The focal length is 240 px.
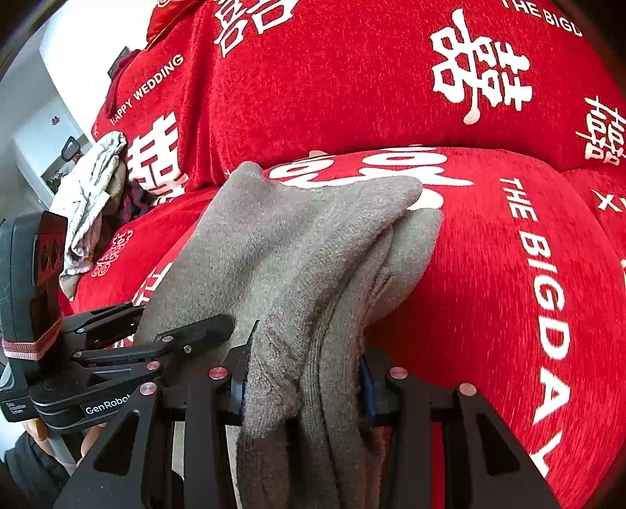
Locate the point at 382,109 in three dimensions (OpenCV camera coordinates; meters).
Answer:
(0.122, -0.256, 0.317)

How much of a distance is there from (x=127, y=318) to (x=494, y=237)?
1.051 feet

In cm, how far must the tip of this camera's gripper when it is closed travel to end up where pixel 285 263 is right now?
4.6

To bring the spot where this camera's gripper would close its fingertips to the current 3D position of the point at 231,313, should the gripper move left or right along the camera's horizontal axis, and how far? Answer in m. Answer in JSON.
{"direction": "left", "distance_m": 0.049}

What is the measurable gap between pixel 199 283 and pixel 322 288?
3.94 inches

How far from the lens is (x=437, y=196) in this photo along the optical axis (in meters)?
0.24

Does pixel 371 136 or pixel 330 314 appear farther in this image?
pixel 371 136

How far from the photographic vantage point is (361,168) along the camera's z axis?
0.35 m

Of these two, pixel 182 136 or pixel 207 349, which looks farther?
pixel 182 136

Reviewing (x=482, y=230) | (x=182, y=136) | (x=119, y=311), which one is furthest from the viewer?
(x=182, y=136)

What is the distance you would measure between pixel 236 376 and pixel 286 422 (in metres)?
0.03

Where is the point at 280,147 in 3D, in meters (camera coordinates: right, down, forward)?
(-0.054, -0.245, 0.446)

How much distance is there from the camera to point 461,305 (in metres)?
0.15

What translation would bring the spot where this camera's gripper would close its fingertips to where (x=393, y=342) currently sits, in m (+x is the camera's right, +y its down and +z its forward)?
(0.057, 0.014, 0.020)

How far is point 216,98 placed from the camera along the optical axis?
415 mm

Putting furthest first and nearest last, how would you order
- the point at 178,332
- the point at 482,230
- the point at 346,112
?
the point at 346,112, the point at 482,230, the point at 178,332

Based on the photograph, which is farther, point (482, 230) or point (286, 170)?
point (286, 170)

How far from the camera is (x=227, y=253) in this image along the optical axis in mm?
175

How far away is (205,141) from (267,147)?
0.19 metres

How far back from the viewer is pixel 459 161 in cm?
28.4

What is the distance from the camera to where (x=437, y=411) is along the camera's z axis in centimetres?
6.4

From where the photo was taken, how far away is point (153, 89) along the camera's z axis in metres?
0.46

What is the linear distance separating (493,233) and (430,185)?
0.11 m

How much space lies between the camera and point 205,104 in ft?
1.47

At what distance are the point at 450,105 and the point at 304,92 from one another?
0.24 m

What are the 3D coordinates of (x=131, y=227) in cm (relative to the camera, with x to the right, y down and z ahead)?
(-54.0, -12.3, 58.8)

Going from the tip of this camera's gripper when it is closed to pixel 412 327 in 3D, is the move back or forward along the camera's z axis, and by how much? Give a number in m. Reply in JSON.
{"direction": "forward", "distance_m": 0.022}
